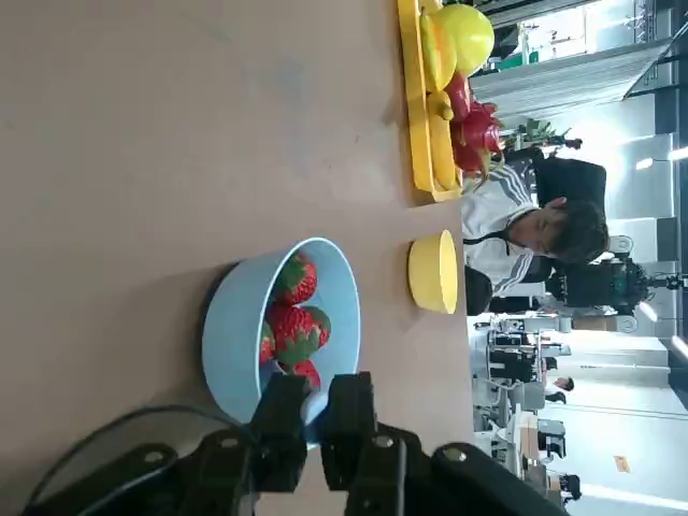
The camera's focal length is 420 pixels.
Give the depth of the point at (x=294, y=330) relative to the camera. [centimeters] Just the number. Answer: 23.6
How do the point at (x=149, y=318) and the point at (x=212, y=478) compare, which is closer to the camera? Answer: point at (x=212, y=478)
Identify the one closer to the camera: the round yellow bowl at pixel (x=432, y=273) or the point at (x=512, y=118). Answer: round yellow bowl at pixel (x=432, y=273)
